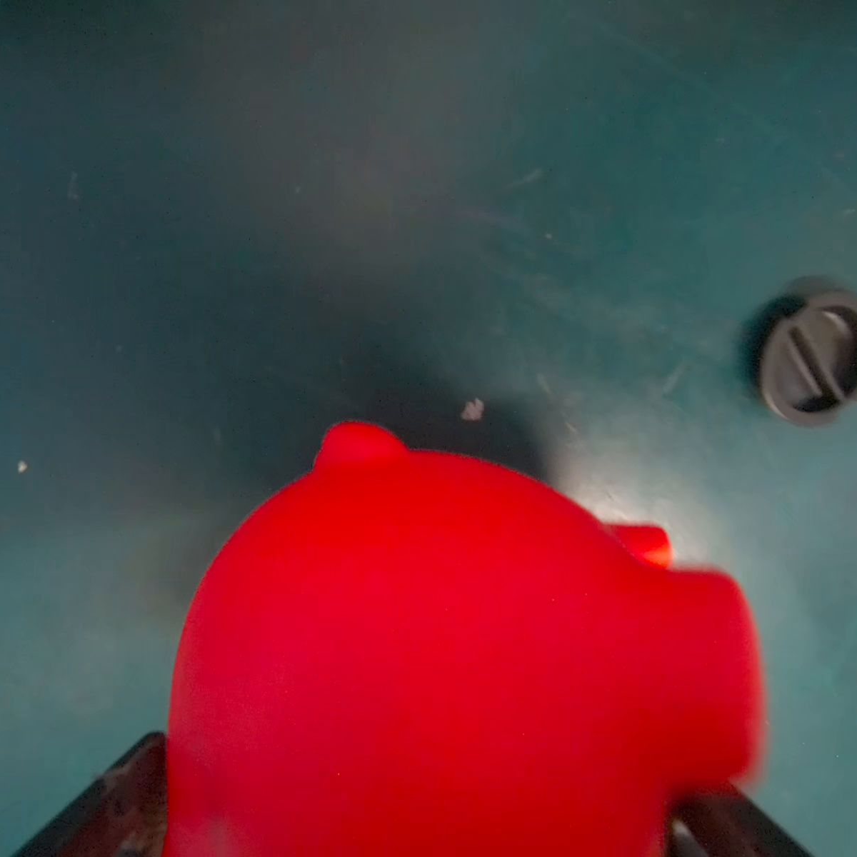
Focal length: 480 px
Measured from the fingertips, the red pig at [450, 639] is 3cm away.
